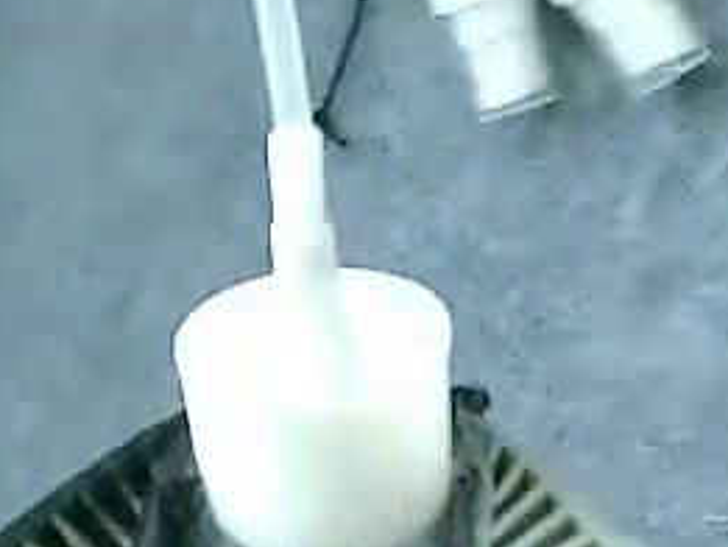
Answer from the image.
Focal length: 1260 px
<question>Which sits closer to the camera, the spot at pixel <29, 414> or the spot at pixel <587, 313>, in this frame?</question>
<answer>The spot at pixel <587, 313></answer>
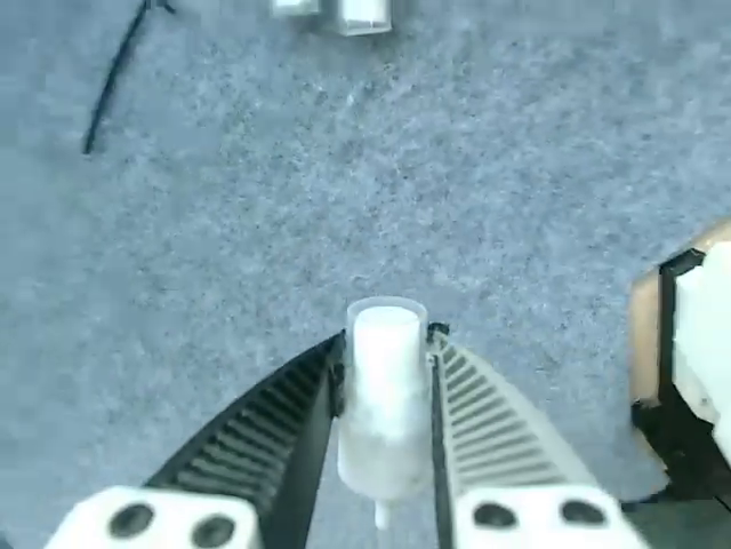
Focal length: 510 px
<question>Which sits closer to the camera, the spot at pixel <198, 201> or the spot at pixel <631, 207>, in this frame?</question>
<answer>The spot at pixel <631, 207></answer>
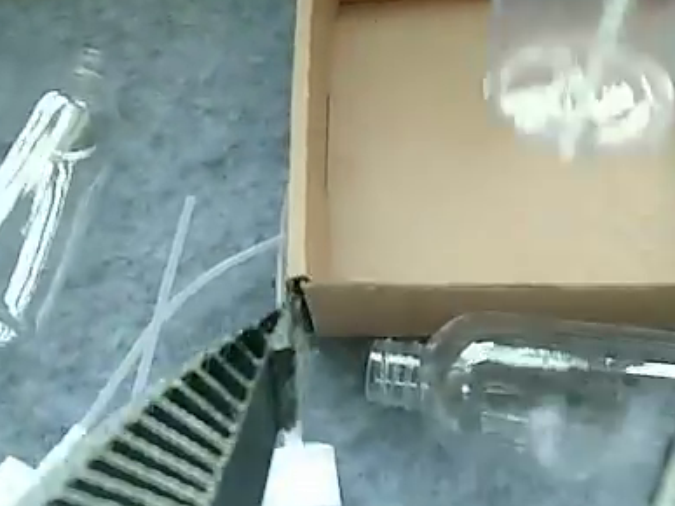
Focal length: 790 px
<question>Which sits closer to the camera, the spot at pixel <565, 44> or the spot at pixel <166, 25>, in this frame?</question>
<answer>The spot at pixel <565, 44></answer>
